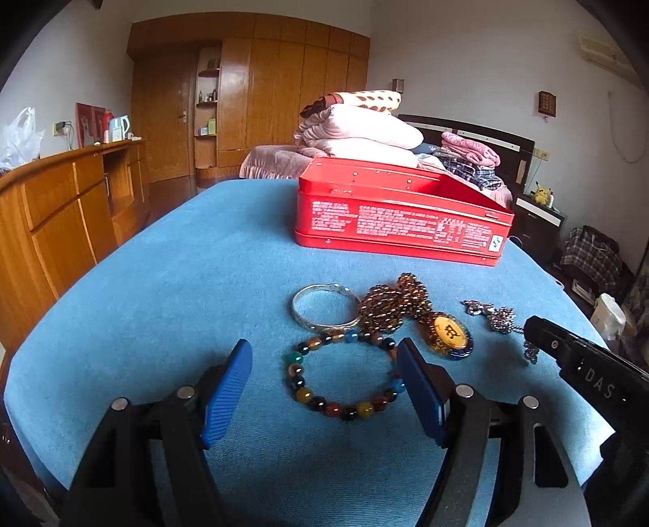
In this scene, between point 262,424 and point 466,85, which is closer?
point 262,424

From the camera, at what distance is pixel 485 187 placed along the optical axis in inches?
58.16

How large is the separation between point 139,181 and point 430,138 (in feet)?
10.391

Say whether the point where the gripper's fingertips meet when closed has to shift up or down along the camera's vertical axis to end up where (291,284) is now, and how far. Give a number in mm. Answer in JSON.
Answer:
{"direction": "up", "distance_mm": 28}

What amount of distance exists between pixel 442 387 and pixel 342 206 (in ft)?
0.606

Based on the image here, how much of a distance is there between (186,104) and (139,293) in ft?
12.797

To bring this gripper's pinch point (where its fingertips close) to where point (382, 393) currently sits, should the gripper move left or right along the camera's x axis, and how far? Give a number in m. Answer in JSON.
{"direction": "right", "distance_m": 0.030}

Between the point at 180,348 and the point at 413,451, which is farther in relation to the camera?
the point at 180,348

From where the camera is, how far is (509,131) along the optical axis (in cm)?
166.1

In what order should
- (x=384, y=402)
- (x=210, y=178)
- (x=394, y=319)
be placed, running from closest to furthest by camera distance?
(x=384, y=402) → (x=394, y=319) → (x=210, y=178)

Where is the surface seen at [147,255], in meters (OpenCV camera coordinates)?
(-0.187, -0.022, 0.214)

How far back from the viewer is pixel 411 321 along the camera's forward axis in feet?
0.538

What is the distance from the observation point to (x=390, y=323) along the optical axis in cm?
15.4

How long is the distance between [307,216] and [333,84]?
392.8 centimetres

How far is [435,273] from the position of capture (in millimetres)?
224

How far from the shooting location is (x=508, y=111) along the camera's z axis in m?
1.575

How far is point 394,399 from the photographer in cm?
11.2

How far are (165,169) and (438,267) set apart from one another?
3975mm

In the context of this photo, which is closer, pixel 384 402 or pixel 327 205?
pixel 384 402

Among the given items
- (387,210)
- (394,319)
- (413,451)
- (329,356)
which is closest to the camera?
(413,451)

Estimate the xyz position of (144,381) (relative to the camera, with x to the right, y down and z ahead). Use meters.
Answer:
(-0.100, 0.058, 0.103)

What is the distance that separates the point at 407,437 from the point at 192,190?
10.320ft

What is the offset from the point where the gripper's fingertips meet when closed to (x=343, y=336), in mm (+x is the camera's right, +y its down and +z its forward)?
(12, 1, 16)

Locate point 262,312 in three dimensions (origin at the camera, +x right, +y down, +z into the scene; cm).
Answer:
(-4.2, 2.4, 16.3)

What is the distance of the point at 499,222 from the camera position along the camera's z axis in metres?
0.219

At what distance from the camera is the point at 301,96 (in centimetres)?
287.2

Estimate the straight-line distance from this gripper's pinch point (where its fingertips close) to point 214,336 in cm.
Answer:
6.8
